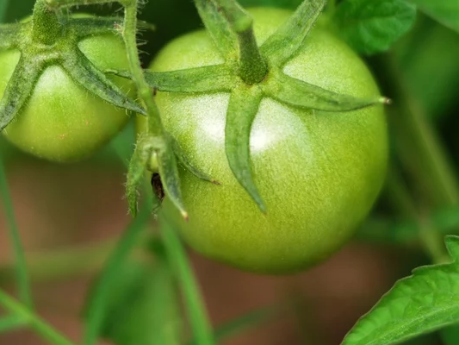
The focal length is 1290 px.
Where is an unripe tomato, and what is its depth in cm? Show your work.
Location: (283, 159)
Endpoints: (270, 8), (278, 270)
Apparent size = √((278 − 270)² + (270 − 8)²) = 262 px
Real size ≈ 4.9 cm
Distance from the camera = focal length × real size / apparent size = 1290 × 4.9 / 262 = 24.1 cm
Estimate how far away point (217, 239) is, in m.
0.245
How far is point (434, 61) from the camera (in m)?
0.377
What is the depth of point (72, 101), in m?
0.247
